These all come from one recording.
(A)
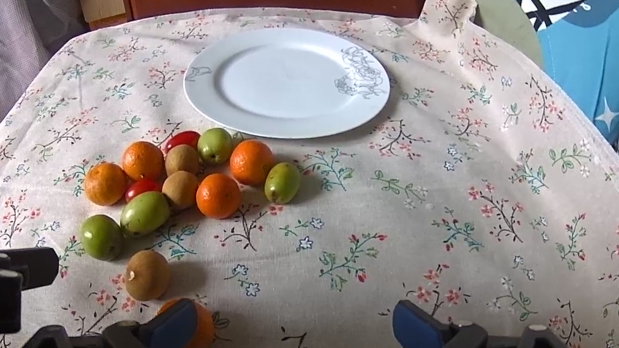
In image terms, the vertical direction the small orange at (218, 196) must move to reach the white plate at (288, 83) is up.
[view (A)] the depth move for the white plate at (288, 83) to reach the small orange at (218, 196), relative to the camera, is closer
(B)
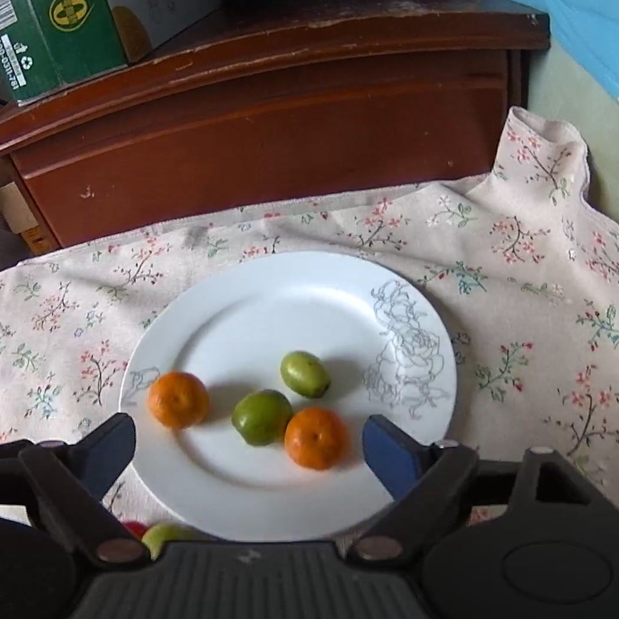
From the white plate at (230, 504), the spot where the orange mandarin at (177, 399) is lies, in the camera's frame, 3.0 centimetres left, 5.1 centimetres up and 2.8 centimetres forward.
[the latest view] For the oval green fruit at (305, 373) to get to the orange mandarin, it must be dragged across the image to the left.
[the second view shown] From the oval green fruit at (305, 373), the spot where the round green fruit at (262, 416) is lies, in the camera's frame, 2.4 centimetres left, 2.1 centimetres down and 1.5 centimetres back.
